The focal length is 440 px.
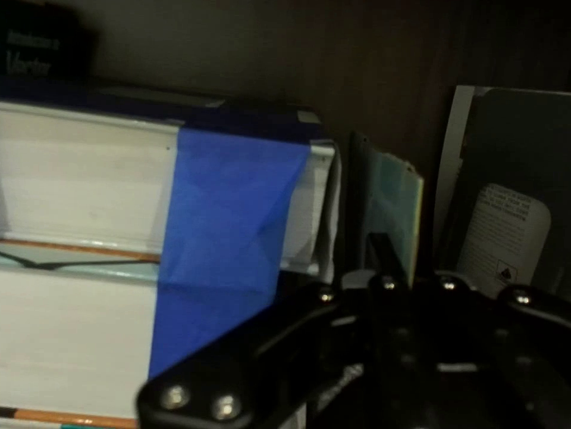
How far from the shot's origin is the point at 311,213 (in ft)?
0.601

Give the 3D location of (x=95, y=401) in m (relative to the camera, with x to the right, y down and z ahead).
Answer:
(-0.082, 0.081, 0.196)

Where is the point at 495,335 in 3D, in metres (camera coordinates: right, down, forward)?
(0.046, 0.027, 0.093)

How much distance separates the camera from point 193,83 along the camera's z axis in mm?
418

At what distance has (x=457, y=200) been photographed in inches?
15.87

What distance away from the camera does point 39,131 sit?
0.590 ft

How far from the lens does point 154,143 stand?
0.181 metres

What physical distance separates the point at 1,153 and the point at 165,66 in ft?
0.857

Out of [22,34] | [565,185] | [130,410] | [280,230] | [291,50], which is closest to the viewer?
[130,410]

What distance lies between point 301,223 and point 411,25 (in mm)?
315

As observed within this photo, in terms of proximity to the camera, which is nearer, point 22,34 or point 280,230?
point 280,230

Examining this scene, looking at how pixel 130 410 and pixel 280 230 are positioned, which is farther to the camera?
pixel 280 230

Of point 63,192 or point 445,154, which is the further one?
point 445,154

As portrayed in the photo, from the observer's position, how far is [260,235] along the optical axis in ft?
0.582

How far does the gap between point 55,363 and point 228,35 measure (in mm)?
318

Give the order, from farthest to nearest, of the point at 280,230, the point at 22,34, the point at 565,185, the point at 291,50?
1. the point at 291,50
2. the point at 22,34
3. the point at 565,185
4. the point at 280,230

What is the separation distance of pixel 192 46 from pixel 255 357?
0.375 m

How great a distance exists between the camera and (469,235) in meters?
0.387

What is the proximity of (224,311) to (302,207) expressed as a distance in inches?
2.11

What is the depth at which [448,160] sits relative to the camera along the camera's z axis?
423 mm

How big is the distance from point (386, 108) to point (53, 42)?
0.959 ft

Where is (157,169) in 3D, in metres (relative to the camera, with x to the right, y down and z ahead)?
(-0.052, -0.018, 0.183)

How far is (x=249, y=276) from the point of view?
0.586 feet
